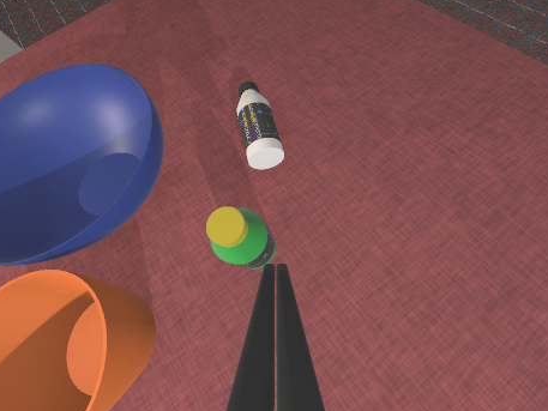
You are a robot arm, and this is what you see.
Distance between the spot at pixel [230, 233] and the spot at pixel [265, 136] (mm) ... 149 mm
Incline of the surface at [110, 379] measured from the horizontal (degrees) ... 82 degrees
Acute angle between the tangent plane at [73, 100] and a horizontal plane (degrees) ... 60 degrees
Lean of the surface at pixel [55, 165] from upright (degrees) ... 53 degrees
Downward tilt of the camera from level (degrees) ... 69 degrees
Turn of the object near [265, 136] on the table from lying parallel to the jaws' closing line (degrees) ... 76 degrees
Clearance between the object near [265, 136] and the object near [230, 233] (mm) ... 77 mm
